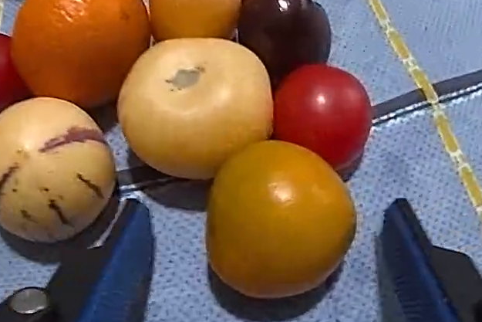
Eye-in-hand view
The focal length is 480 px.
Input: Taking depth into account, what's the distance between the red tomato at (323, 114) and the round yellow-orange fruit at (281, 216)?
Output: 0.037 metres
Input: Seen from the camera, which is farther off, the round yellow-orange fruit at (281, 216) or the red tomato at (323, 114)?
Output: the red tomato
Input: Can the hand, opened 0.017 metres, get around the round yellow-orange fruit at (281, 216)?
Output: no
